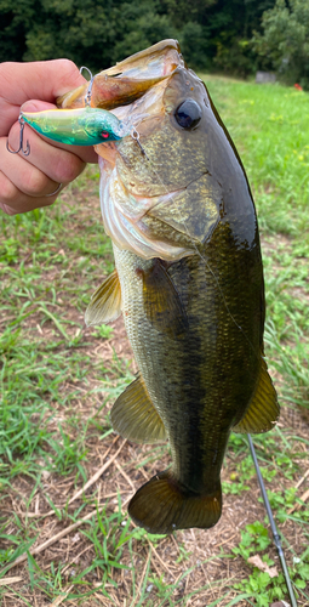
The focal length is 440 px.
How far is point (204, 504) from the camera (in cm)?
31.5
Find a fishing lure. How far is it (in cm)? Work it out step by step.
Position in the image: (74, 126)
Edge pixels: (21, 128), (142, 117)
Size in the image = sqrt((142 - 21)^2 + (128 - 117)^2) = 121 px
Actual size: about 6.3 cm
Distance from the camera = focal length * actual size / size in the image = 440 * 6.3 / 121 = 22.9 cm
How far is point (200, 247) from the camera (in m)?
0.25
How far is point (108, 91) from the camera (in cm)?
23.5
